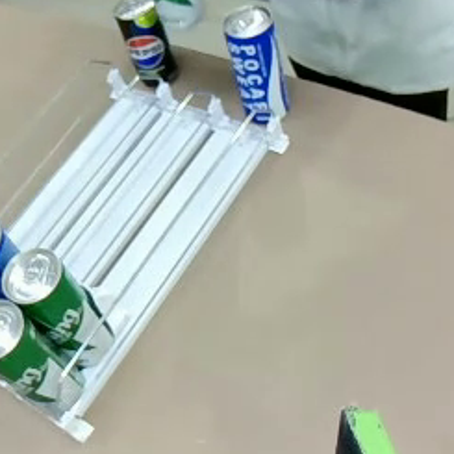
How broad is the green can near [39, 282]? Reply in plain English.
The real width of the green can near [39, 282] is roughly 1.8 in.
Distance from camera: which is greater, the green can near [39, 282] or the rack near [141, 169]? Reply in plain English.
Comparing the green can near [39, 282] with the rack near [141, 169], the object at greater depth is the rack.
what's the real distance the rack near [141, 169] to the green can near [39, 282]
Reply in plain English.
The segment joining the rack near [141, 169] and the green can near [39, 282] has a length of 10.1 in.
